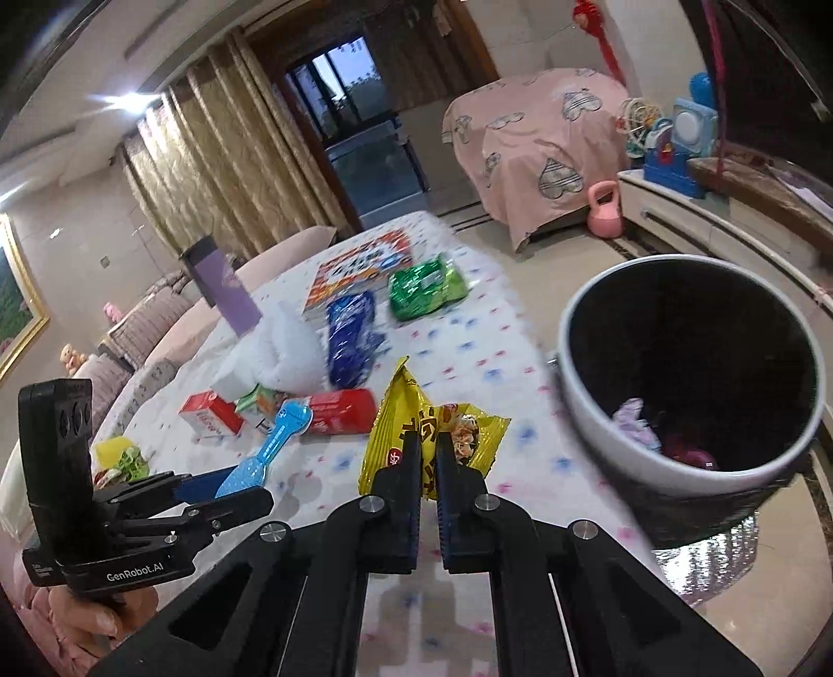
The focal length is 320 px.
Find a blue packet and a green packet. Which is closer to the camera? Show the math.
Blue packet: pixel (354, 341), depth ≈ 27.5 cm
Green packet: pixel (417, 290), depth ≈ 32.7 cm
Depths: 27.5 < 32.7
Closer to the camera: blue packet
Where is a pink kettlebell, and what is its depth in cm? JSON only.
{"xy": [605, 224], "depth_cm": 117.4}
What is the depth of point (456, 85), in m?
2.464
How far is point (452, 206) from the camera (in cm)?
252.1
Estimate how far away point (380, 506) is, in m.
0.076
